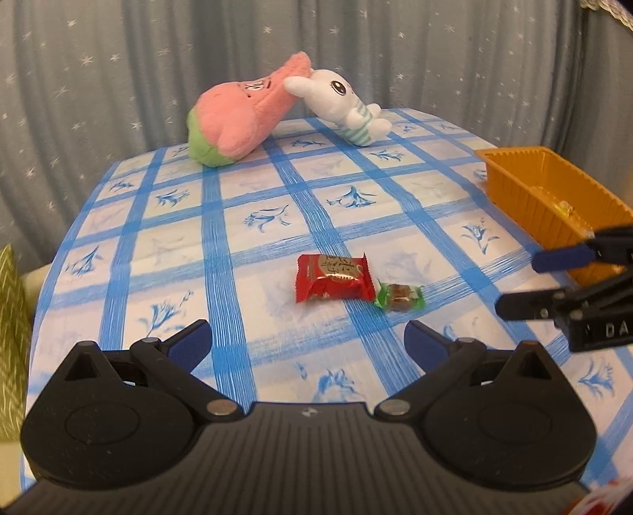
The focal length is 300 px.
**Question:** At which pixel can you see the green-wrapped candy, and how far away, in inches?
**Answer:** 401,297, 9.2 inches

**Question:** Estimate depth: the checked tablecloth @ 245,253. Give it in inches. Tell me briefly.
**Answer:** Depth: 11.9 inches.

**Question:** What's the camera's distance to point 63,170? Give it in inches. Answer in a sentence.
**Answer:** Its depth is about 21.5 inches.

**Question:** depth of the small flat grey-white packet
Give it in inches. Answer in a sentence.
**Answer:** I can't see the small flat grey-white packet here.

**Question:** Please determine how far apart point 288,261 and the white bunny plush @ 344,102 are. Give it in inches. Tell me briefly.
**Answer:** About 11.3 inches, straight-line.

